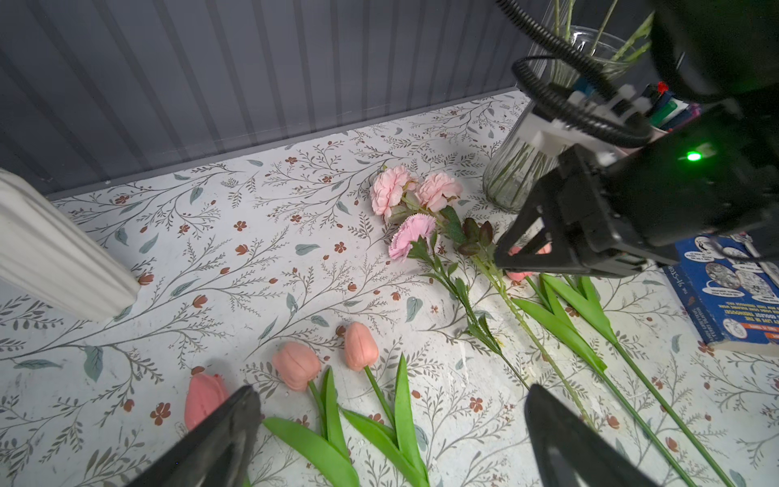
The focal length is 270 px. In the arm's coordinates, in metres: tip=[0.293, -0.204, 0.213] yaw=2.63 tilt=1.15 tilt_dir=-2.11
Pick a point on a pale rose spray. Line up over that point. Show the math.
Pale rose spray: pixel (438, 190)
Where the gripper would land: (372, 449)
Offset right in the picture ≈ 0.078 m
Offset up in the picture ≈ 0.270 m
Picture right, in the arm's axes = (cos(yaw), sin(yaw)) = (cos(2.63), sin(2.63)) = (-0.872, 0.490)
Picture up, in the arm's axes = (-sin(yaw), cos(yaw)) = (-0.490, -0.872)
Move = offset right * picture right + offset up * picture up = 0.078 * (-0.872, 0.490) + 0.270 * (-0.490, -0.872) = (-0.200, -0.197) m
Goal = tip + move = (0.293, -0.204) + (-0.200, -0.197) = (0.093, -0.401) m
Distance to move = sqrt((-0.200)^2 + (-0.197)^2) = 0.281 m
Lined up before the move (within 0.02 m)? 0.281 >= 0.02, so no
